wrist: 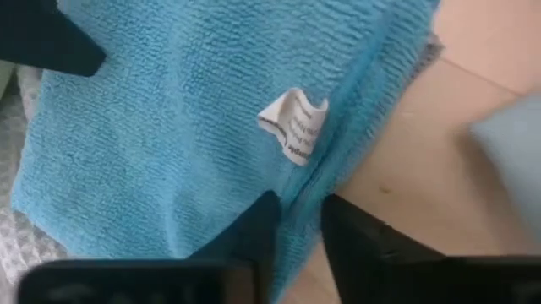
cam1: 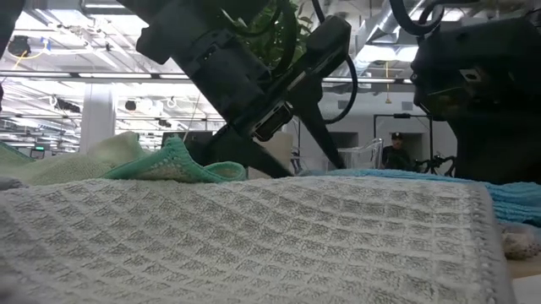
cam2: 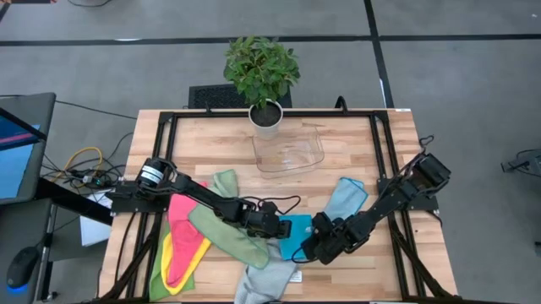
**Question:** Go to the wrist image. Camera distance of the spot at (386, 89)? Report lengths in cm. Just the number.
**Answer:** 8.5

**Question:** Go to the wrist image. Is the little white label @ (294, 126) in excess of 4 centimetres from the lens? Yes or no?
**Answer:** yes

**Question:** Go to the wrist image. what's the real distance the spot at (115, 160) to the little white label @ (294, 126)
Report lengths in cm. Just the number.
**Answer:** 8.5

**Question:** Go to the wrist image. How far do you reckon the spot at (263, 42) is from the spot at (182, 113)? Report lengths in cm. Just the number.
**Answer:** 4.1

